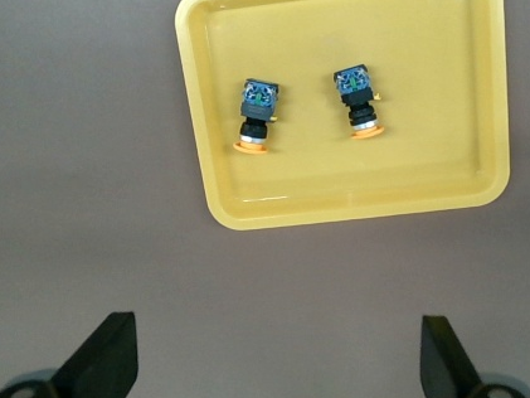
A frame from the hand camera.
Prompt: Left or right of the gripper: the tray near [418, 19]?
Response: right

Prompt: wrist cam: the tray above or below the jaws' center line, how far
I need it in inches. Just the number. Count down as positive.
Response: -6.2

Prompt: Please estimate how far the tray lies ahead of the gripper tips along its pointing axis. I need it in inches. Just the number.
Response: 14.7

